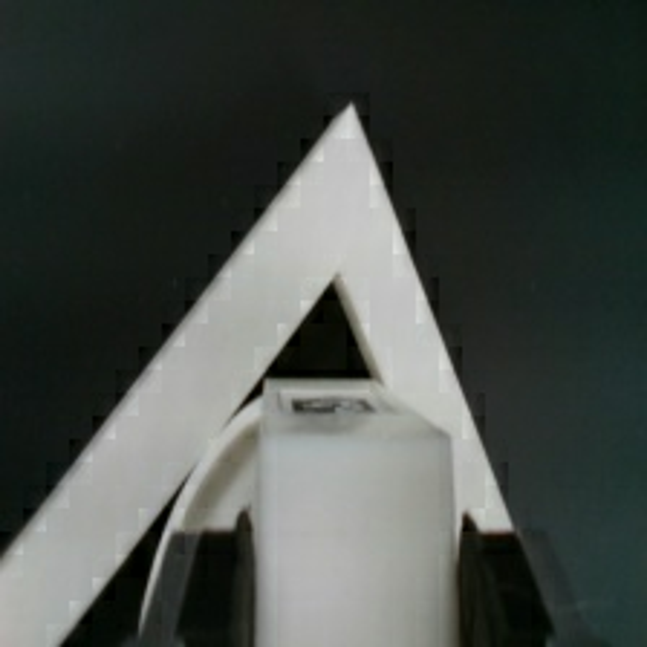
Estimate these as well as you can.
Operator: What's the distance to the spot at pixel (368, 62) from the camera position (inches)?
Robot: Estimated at 6.6 inches.
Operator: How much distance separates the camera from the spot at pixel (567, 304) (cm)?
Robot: I'd say 19.3 centimeters.
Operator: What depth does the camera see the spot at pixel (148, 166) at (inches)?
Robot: The spot at pixel (148, 166) sits about 6.2 inches away.
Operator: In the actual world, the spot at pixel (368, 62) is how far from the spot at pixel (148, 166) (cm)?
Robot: They're about 8.1 centimeters apart.
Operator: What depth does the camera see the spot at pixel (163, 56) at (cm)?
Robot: The camera is 15.6 centimeters from the spot at pixel (163, 56).
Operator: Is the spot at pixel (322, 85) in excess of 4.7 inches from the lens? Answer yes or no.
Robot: yes
